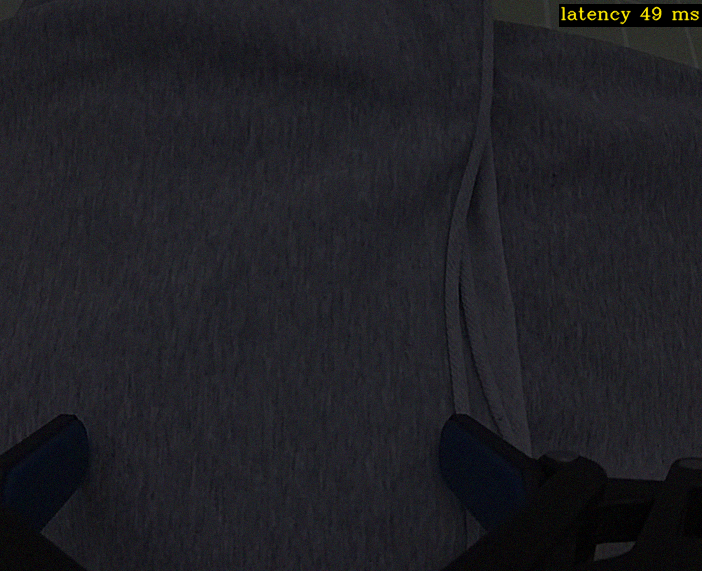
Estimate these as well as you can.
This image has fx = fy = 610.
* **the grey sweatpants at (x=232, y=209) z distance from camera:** 18.3 centimeters.
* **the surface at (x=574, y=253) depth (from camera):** 19.8 centimeters.
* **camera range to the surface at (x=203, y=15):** 18.4 centimeters.
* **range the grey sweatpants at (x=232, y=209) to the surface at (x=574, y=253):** 11.4 centimeters.
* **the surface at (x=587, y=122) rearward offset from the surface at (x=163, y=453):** 4.3 centimeters.
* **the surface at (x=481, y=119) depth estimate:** 18.7 centimeters.
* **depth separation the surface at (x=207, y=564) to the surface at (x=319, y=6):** 4.5 centimeters.
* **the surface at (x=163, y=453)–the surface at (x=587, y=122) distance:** 17.7 centimeters.
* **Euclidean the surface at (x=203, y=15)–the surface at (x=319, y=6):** 4.0 centimeters.
